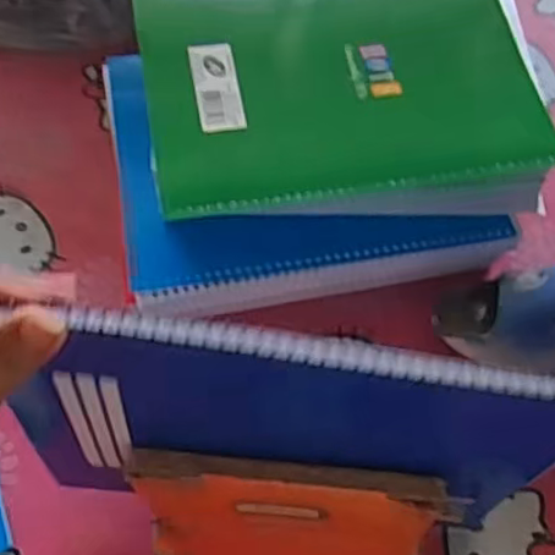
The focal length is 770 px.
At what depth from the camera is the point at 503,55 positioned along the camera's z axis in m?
0.530

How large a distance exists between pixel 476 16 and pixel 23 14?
0.356 m

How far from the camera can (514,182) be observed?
0.476 m

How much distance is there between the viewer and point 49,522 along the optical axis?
1.525 ft

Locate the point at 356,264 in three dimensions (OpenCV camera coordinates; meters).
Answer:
(0.054, -0.008, 0.524)

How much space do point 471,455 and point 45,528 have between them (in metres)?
0.266

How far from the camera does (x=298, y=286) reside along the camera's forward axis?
520 mm

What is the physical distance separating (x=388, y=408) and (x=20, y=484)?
23.5 cm

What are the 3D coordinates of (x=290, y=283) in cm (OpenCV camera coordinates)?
(1.0, 0.5, 51.9)

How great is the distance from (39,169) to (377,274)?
0.269 metres

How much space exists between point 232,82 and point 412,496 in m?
0.288

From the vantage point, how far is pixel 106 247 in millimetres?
571

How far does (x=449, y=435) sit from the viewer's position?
494 millimetres

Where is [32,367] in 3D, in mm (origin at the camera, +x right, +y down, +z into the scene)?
(-86, 33, 281)

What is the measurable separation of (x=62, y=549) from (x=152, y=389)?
4.22 inches

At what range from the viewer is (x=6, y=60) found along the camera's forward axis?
659mm

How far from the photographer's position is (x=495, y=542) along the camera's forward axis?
0.457m

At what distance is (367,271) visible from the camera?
1.719 feet
